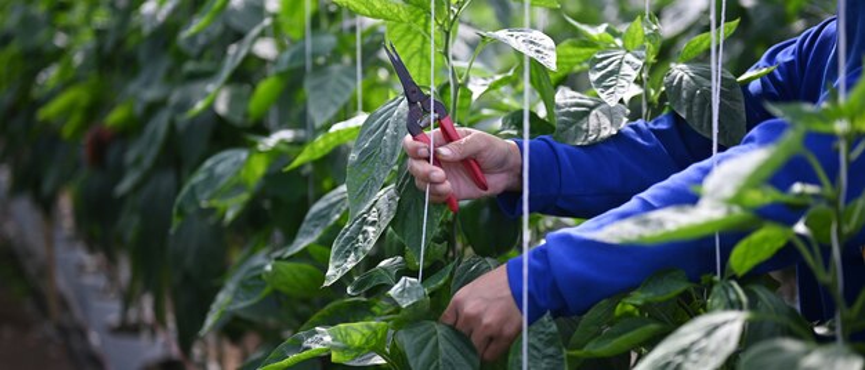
[request] What's the spatial distance between the pruning shears at pixel (x=426, y=116) and the red shear handle at pixel (x=438, y=163) in meters? Return JSON.
[reply] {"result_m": 0.05}
[request] I want to know how far the red shear handle at pixel (x=438, y=163) is from the camera. Answer in meters. Return JSON.
[reply] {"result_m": 1.87}
[request] How much distance separates the camera from the green leaf at pixel (x=676, y=224) in meters? Return JSON.
[reply] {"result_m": 1.43}
[request] Which of the point at (x=849, y=113) or the point at (x=782, y=91) is the shorter distance from the camera? Return JSON.
[reply] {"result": "point at (x=849, y=113)"}
[request] How far away from the viewer does the pruning shears at pixel (x=426, y=116) sit in meters? Return JSON.
[reply] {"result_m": 1.86}
[request] For this image, is the camera closer to the point at (x=563, y=141) or not, when compared with the point at (x=583, y=257)? Return JSON.
[reply] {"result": false}
